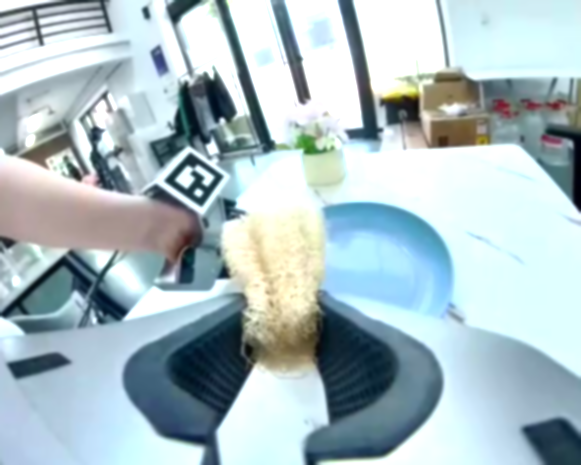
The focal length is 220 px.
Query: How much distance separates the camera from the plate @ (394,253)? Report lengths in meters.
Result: roughly 0.30 meters
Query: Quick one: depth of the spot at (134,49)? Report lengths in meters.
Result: roughly 2.49 meters
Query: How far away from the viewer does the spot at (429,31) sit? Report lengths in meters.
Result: roughly 1.50 meters
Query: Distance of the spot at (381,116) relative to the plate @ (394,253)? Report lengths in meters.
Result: roughly 2.60 meters
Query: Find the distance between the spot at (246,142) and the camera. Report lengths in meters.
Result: roughly 3.35 meters
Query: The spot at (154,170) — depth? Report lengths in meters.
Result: roughly 3.52 meters
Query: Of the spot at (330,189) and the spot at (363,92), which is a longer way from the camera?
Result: the spot at (363,92)
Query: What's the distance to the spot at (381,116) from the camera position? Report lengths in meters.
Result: roughly 2.31 meters
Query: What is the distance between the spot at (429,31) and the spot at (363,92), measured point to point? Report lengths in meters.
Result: roughly 1.01 meters
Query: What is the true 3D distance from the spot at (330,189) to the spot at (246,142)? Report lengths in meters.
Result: roughly 3.26 meters
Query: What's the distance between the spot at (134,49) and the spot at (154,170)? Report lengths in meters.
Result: roughly 2.18 meters
